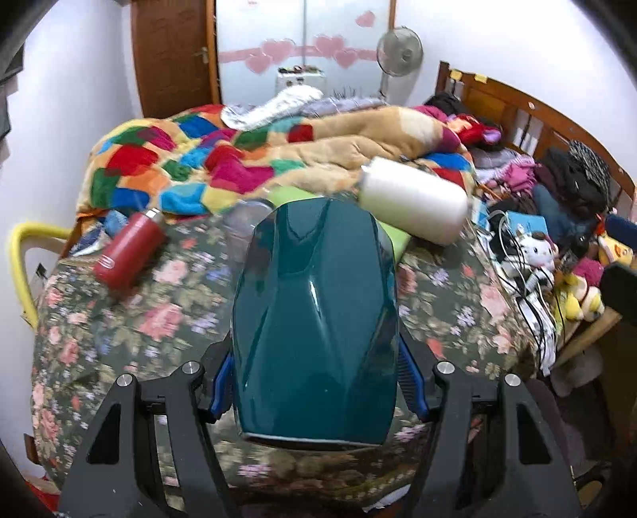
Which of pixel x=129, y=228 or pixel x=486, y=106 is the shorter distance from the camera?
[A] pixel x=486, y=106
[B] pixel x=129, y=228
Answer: [B] pixel x=129, y=228
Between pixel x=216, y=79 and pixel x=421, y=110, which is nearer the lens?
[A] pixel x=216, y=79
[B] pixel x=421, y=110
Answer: [B] pixel x=421, y=110
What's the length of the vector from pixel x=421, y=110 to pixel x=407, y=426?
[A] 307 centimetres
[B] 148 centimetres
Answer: [B] 148 centimetres
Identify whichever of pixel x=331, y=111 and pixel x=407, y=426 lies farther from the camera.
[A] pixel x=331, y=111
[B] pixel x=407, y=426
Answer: [A] pixel x=331, y=111
